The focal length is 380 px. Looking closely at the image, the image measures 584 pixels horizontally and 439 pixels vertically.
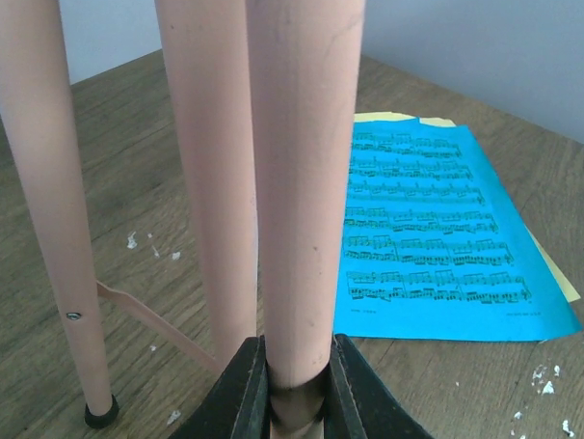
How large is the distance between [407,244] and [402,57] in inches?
16.63

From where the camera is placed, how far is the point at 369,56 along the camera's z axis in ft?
2.26

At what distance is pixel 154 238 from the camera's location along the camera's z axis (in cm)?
35.4

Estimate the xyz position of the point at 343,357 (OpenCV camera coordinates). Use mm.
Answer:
(10, 27, 75)

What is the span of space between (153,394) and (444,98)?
537 mm

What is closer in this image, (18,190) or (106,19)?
(18,190)

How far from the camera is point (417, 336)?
30.5cm

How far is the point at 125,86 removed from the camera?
0.53 meters

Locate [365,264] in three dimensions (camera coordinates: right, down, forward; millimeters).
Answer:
(68, 42, 348)

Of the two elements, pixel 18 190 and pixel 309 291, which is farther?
pixel 18 190

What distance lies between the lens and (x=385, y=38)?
2.130 ft

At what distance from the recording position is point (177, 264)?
13.27 inches

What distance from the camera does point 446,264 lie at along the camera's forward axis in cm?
35.5

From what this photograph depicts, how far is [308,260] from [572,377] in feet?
1.12

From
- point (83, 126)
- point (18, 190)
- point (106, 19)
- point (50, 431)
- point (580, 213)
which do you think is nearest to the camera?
point (50, 431)

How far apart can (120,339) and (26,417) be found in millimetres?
72

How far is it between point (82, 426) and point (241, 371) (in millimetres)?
245

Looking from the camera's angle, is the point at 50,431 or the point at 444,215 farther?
the point at 444,215

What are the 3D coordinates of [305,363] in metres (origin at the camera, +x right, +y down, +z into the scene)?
(0.003, 0.028, 0.073)

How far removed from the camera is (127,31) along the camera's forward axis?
54.9 centimetres

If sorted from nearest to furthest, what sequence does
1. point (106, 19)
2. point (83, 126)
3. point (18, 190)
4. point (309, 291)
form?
point (309, 291), point (18, 190), point (83, 126), point (106, 19)

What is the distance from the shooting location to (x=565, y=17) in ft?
1.59

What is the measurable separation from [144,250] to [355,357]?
30.8 centimetres
